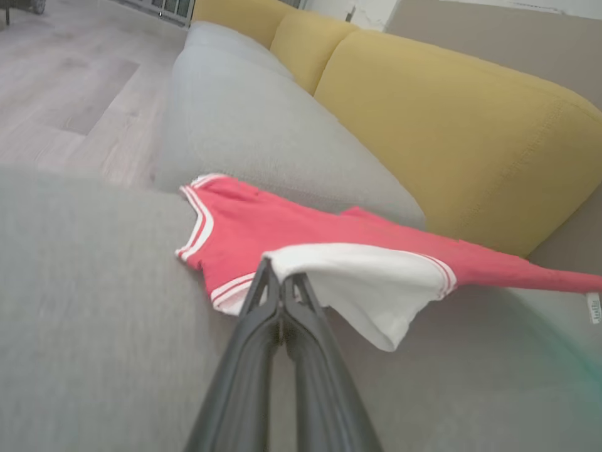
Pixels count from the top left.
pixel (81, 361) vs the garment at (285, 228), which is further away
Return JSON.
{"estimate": "garment at (285, 228)"}
